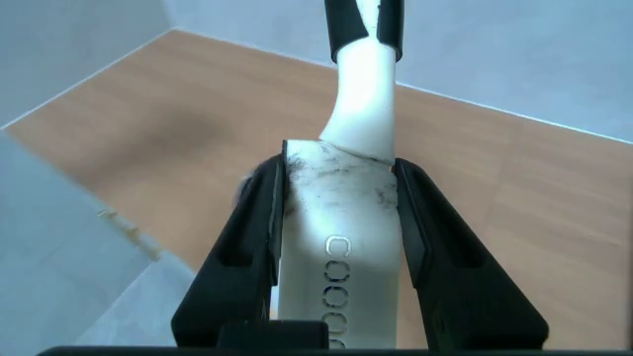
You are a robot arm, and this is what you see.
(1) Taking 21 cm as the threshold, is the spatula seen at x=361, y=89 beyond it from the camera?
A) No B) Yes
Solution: A)
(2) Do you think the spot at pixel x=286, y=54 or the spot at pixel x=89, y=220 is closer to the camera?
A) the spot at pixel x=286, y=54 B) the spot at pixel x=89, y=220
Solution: A)
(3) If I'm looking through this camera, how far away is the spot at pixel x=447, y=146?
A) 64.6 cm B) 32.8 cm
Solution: A)
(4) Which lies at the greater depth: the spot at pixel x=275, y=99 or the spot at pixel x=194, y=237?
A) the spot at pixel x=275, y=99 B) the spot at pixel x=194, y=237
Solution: A)
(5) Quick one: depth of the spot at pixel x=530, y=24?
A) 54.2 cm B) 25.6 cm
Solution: A)
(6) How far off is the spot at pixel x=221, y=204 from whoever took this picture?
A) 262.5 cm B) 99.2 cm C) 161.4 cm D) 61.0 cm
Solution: D)
